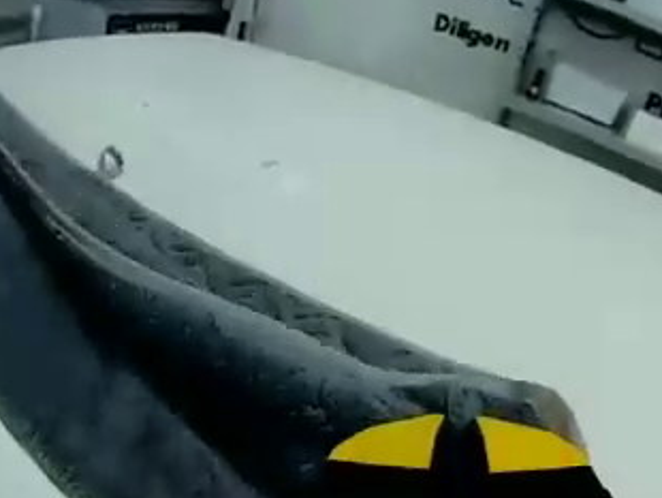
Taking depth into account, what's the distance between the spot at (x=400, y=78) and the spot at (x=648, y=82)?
around 143 cm
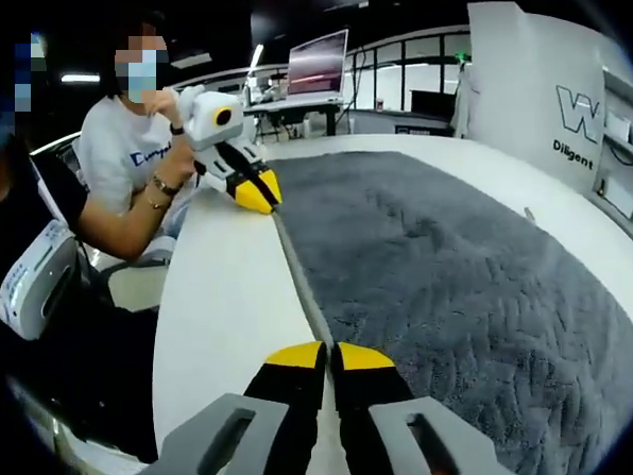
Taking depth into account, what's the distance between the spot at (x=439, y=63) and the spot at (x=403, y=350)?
around 433 cm
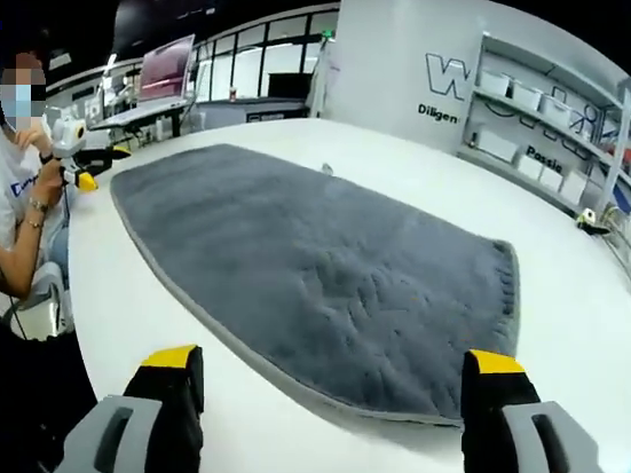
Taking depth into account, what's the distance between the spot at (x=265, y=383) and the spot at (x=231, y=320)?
around 6 cm
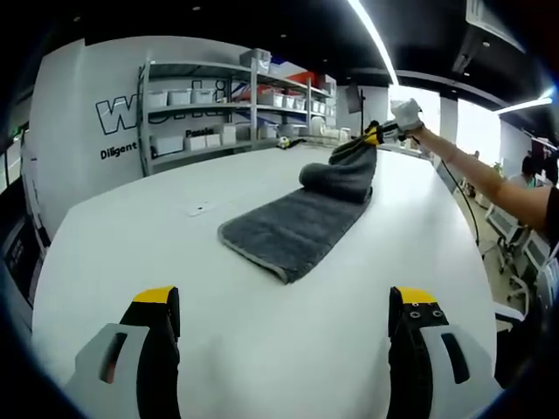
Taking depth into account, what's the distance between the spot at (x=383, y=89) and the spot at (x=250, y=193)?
around 642 cm
